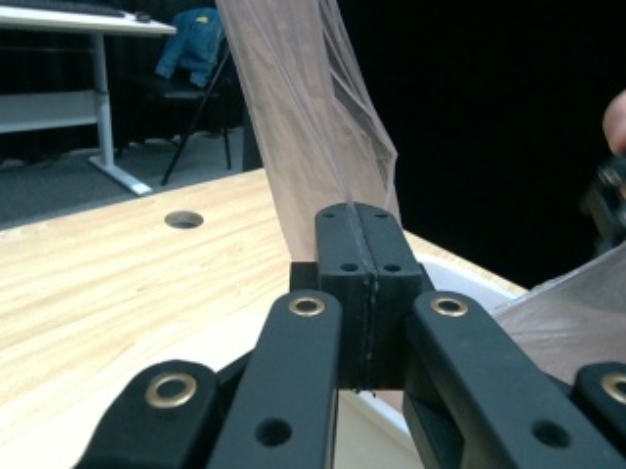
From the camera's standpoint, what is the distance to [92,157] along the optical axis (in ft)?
7.15

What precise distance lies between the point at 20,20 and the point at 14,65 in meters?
0.54

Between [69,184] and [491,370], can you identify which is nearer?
[491,370]

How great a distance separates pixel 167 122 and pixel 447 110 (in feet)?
6.66

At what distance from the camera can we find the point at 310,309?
77 millimetres

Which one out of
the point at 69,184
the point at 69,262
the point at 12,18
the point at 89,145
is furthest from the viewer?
the point at 89,145

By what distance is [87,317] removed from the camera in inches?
15.21

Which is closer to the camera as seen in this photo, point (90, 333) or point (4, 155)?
point (90, 333)

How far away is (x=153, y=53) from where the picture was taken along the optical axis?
7.443 feet

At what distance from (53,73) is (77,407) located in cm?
212.1

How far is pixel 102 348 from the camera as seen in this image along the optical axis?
357mm

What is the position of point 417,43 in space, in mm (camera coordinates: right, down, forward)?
(236, -429, 948)

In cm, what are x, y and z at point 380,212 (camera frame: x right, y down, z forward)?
(2.1, -0.7, 12.9)

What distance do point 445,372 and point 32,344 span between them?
387 millimetres

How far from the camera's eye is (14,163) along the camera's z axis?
2.04 m

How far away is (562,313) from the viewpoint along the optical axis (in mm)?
157

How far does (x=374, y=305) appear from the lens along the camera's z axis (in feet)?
0.28

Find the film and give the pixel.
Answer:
(313,108)
